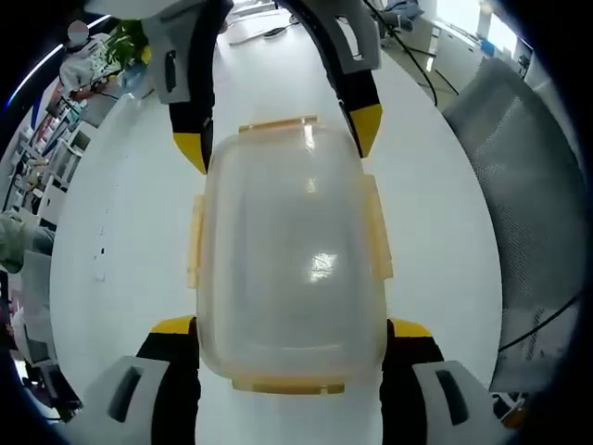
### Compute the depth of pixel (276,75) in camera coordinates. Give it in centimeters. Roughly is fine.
around 28 cm

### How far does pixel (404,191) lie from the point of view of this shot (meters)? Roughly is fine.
around 0.18 m

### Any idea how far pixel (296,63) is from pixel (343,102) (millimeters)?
around 331 mm

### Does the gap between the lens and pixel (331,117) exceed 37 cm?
no

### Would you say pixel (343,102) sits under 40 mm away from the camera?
no

